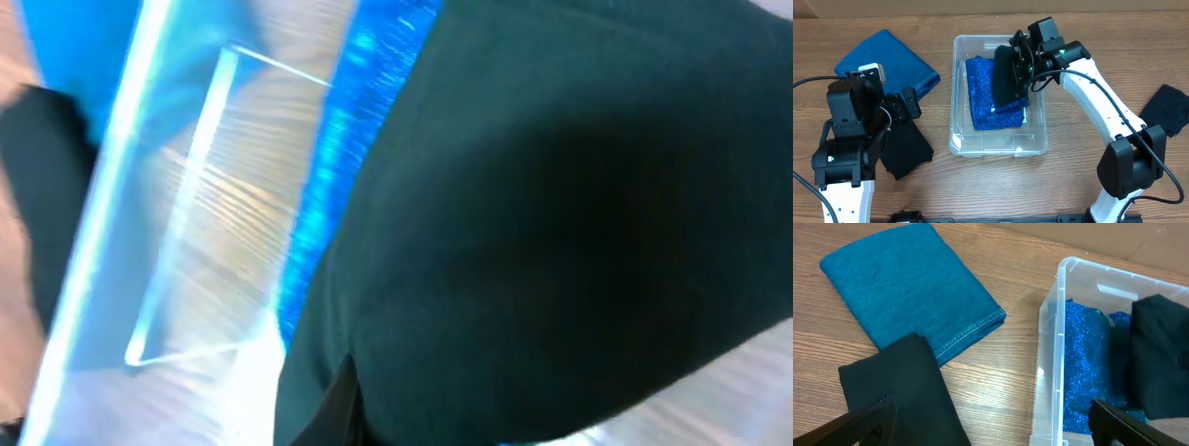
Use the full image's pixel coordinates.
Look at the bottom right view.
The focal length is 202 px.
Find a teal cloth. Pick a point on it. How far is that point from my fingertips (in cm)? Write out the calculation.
Where the fingertips would meet: pixel (990, 406), depth ≈ 9.5 cm
Teal cloth: pixel (904, 285), depth ≈ 36.6 cm
Forward = object depth - fingertip depth = 36.6 - 9.5 = 27.1 cm
Right of the fingertips ≈ -15.9 cm
Down from the fingertips ≈ -12.4 cm
Total distance = sqrt(forward^2 + right^2 + down^2) = sqrt(27.1^2 + (-15.9)^2 + (-12.4)^2) = 33.8 cm
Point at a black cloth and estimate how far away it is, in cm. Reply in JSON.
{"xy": [898, 385], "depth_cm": 28.4}
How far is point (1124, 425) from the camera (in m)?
0.070
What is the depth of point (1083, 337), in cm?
36.5
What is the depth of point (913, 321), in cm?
34.5
